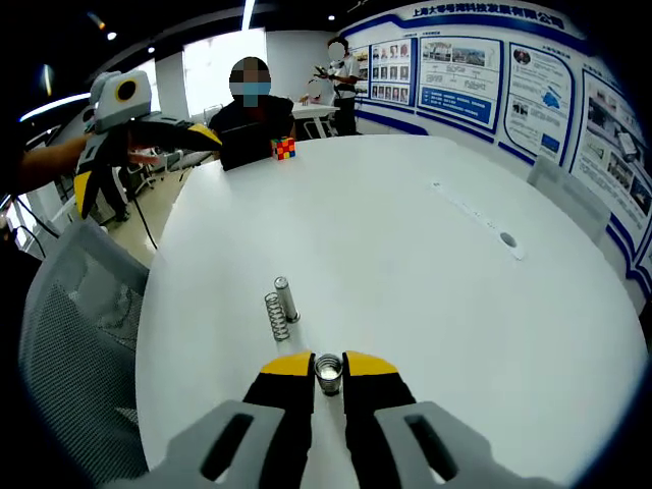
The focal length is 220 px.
Roughly how much farther back than pixel column 419, row 241 is pixel column 256, row 196? Round it. About 11 centimetres
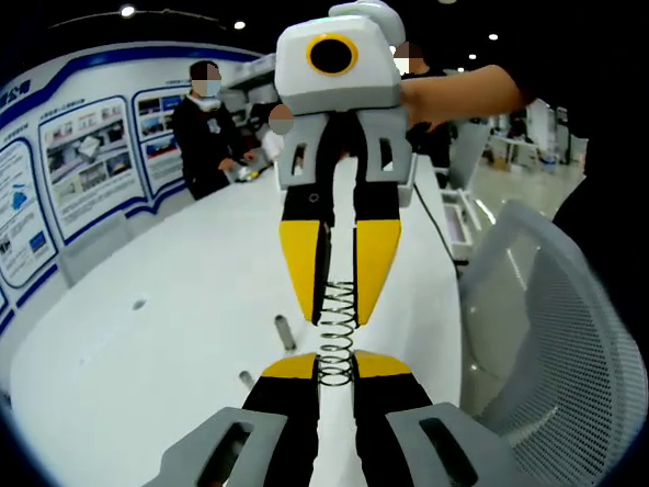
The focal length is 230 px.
Roughly how much farther back than pixel column 224, row 310 is pixel column 154, row 195? Round it. About 144 centimetres
